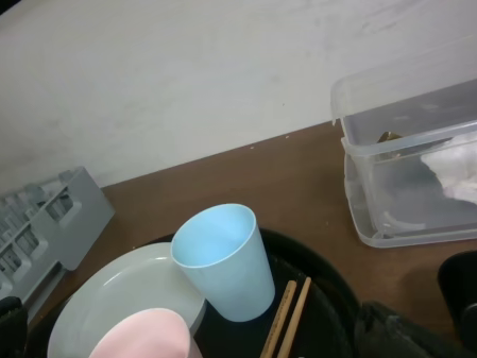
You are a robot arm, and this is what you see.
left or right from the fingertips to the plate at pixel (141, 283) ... Left
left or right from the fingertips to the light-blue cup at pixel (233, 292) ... Right
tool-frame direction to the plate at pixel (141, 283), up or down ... Down
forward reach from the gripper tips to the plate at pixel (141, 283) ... 10.1in
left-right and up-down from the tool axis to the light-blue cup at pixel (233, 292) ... Right 1.4in, down 4.7in
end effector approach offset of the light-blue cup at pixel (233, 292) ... 5.8in
